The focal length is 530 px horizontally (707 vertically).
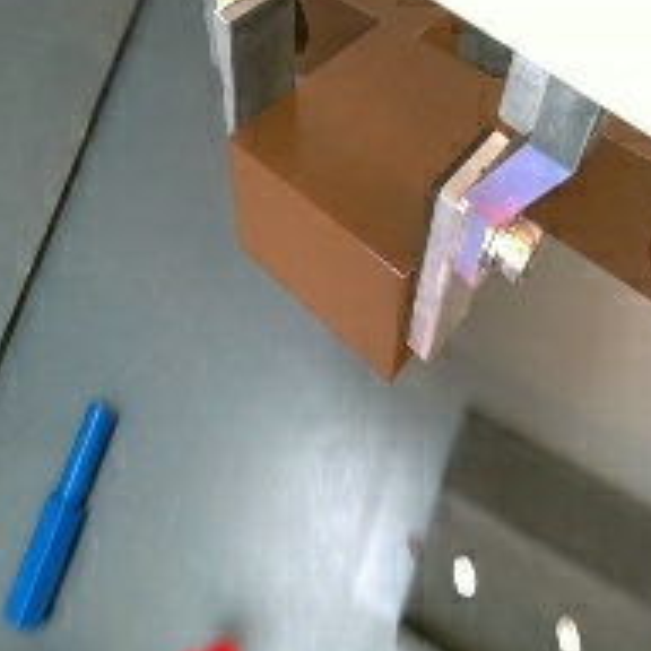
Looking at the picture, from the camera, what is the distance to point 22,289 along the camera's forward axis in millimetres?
340

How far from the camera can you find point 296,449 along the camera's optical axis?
0.972ft

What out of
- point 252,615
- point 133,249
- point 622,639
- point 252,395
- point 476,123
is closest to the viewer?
point 476,123

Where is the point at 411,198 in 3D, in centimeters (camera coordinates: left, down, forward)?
(-2.4, -2.6, 14.7)

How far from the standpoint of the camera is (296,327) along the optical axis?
0.309 meters

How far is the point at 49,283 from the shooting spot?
339mm

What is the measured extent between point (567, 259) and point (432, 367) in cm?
8.6

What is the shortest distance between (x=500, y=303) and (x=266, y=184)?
0.181 meters

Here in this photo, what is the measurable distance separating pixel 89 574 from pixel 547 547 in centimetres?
25.0

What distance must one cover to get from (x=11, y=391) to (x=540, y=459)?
0.310 meters

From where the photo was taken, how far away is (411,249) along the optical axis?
0.136 meters

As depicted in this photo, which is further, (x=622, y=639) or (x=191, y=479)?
(x=191, y=479)

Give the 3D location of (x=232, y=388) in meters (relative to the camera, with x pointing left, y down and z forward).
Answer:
(0.054, 0.027, 0.308)

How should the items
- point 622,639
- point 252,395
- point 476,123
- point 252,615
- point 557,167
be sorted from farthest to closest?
1. point 252,395
2. point 252,615
3. point 622,639
4. point 476,123
5. point 557,167

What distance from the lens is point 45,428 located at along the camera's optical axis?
12.64 inches

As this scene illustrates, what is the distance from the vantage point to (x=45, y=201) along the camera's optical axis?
33.7 cm

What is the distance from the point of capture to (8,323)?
0.338 metres

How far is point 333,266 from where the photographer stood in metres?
0.148

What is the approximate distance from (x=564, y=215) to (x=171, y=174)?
24.4cm

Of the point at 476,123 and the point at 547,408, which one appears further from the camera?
the point at 547,408

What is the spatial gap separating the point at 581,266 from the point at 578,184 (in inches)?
5.13

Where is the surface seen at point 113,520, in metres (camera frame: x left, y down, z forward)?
(0.124, 0.086, 0.304)
